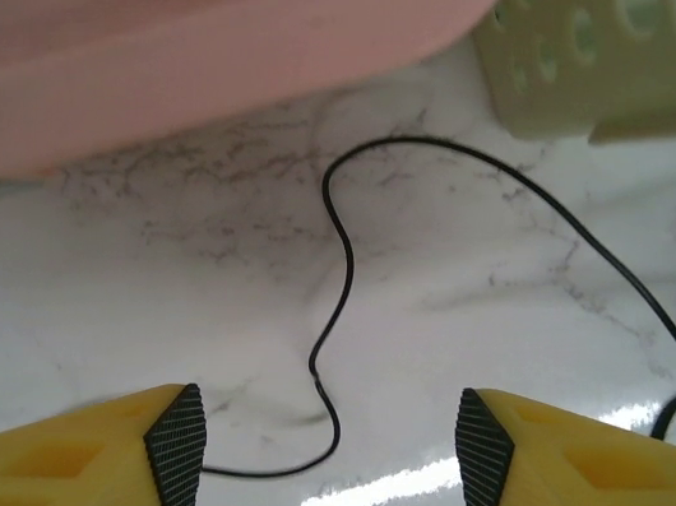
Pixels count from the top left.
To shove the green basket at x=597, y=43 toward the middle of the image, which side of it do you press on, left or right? right
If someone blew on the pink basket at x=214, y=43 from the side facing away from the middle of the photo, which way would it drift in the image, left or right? right
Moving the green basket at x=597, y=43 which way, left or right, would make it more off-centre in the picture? right
